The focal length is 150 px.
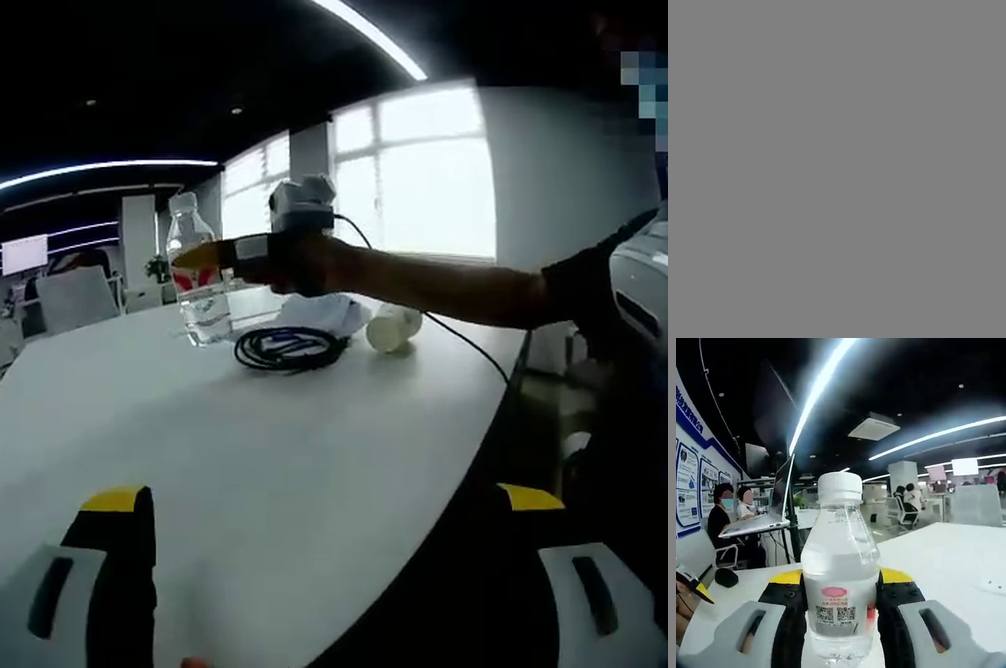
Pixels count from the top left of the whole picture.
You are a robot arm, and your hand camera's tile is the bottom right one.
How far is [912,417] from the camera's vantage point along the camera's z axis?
2632 millimetres

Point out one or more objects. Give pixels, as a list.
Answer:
- clear water bottle (839, 572)
- open laptop (766, 520)

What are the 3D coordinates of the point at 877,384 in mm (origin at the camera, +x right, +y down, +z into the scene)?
(586, -1935, 1744)

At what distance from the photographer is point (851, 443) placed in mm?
4085

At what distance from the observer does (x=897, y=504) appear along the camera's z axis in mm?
2937

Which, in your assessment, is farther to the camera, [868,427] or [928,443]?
[928,443]

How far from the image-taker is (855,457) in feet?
16.271

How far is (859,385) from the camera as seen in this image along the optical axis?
1.798 metres

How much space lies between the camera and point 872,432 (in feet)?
10.210

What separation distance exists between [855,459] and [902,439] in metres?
1.853

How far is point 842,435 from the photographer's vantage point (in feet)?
11.781

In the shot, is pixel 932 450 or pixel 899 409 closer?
pixel 899 409

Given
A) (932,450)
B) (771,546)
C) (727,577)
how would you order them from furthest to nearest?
(932,450), (771,546), (727,577)

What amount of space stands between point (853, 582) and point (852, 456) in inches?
200.76

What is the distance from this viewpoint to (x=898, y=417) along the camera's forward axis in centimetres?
270.5

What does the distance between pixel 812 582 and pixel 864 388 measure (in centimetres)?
267.0

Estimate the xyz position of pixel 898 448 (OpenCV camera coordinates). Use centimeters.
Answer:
(183.2, -175.1, 418.5)

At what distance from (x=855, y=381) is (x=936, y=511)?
3073mm
